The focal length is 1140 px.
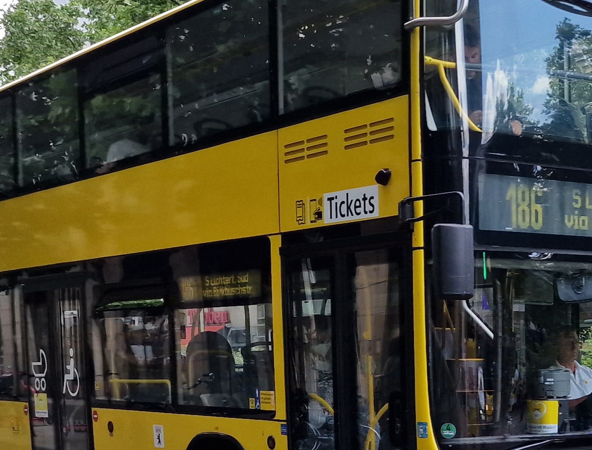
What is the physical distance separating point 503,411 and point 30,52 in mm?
23613

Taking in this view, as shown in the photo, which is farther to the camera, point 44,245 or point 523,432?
point 44,245

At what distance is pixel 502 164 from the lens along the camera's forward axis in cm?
689

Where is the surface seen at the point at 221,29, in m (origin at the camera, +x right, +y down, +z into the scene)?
(-0.58, -1.55, 9.12)

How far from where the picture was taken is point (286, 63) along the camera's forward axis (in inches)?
327

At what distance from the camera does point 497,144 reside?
6.89 metres

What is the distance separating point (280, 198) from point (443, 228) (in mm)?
2078

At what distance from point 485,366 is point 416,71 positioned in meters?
1.85

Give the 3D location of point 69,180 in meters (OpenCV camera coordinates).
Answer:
(-2.18, -0.43, 11.20)

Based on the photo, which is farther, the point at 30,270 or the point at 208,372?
the point at 30,270

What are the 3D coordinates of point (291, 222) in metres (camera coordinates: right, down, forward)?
(-0.03, -0.01, 8.15)

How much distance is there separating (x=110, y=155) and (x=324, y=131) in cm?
327

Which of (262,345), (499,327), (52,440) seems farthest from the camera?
(52,440)

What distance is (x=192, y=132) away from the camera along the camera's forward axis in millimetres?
9376

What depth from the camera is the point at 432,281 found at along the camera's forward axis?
6.64m

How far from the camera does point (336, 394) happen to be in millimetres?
7681

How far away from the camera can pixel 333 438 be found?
768 cm

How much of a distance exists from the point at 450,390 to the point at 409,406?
0.29 m

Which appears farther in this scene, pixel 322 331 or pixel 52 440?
pixel 52 440

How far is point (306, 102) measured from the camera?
8059 mm

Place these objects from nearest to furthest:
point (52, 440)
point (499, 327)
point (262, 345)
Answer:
point (499, 327), point (262, 345), point (52, 440)

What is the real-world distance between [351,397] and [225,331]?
168cm

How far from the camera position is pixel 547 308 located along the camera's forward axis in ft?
23.0
